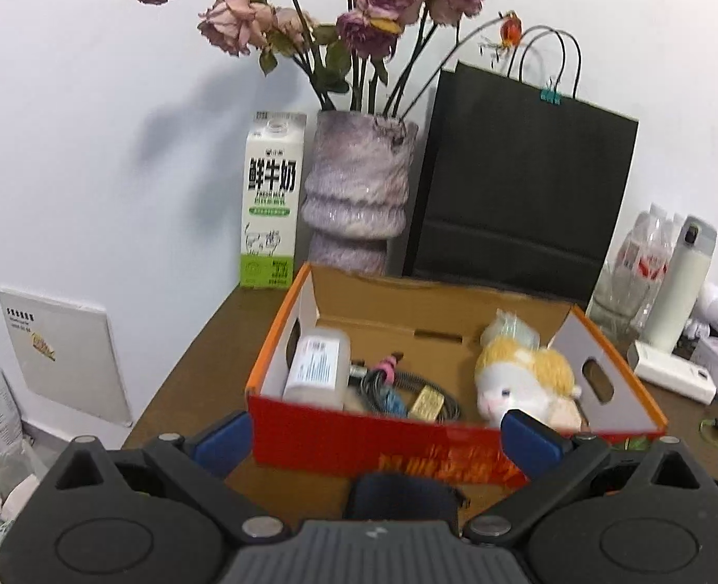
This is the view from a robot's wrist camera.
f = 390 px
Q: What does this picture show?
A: It shows a brown tabletop with an open red and orange box holding a bottle, cables and a plush toy, while a milk carton, a flower vase, a black bag and clear bottles stand around it.
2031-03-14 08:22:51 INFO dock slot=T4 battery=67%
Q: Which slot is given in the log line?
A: Slot T4
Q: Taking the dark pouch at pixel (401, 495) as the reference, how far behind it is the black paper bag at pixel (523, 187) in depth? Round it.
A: Approx. 22 cm.
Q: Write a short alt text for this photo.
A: A robot gripper in front of an open box of small items on a brown table, with a vase of flowers and a black bag behind.
